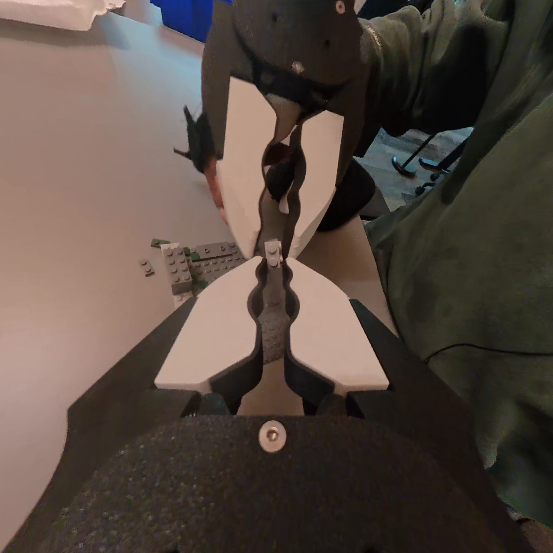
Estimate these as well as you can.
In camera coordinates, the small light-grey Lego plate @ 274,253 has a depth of 0.14 m.
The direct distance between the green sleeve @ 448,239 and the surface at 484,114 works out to 0.13 m.
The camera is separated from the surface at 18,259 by 0.18 m.
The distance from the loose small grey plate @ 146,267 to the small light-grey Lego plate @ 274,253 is 0.14 m.
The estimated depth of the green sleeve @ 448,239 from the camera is 0.23 m.
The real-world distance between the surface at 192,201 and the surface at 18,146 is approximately 0.16 m.
